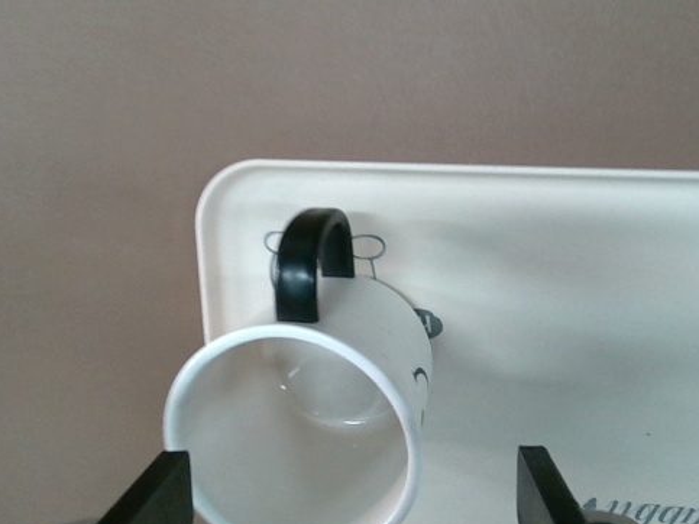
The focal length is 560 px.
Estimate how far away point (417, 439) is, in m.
0.19
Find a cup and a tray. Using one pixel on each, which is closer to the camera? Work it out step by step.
Cup: pixel (295, 410), depth ≈ 28.0 cm
Tray: pixel (646, 323), depth ≈ 25.2 cm
Comparison: 25.2 < 28.0
Closer: tray
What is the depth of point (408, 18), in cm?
24.2
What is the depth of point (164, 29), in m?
0.26
